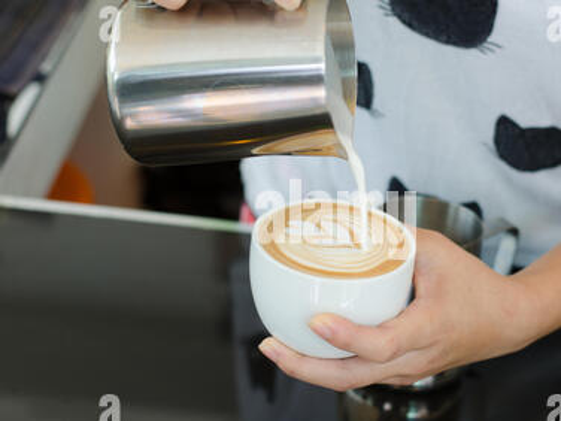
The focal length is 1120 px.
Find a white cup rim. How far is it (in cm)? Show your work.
Location: (330, 278)
Endpoints: (252, 235), (414, 254)
Span in pixels = sqrt((414 - 252)**2 + (254 - 235)**2) = 163 px
Physical span ~ 9.9 cm
Distance from the camera = focal length * physical span / span in pixels = 1120 * 9.9 / 163 = 68.0 cm
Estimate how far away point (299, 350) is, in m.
0.707
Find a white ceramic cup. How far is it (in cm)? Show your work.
Location: (323, 296)
Endpoints: (254, 297), (409, 294)
Span in pixels = sqrt((409 - 254)**2 + (297 - 294)**2) = 155 px
Physical span ~ 9.3 cm
Distance from the camera = focal length * physical span / span in pixels = 1120 * 9.3 / 155 = 67.2 cm
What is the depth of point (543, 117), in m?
0.870
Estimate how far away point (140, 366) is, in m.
0.808
